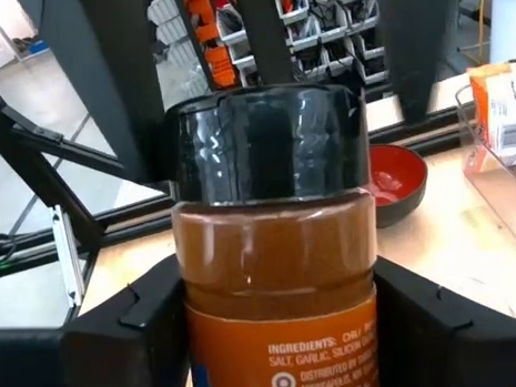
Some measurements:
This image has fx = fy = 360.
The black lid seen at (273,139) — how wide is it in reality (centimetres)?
1.9 cm
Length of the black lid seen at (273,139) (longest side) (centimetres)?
3.8 cm
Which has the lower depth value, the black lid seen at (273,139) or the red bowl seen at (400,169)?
the black lid
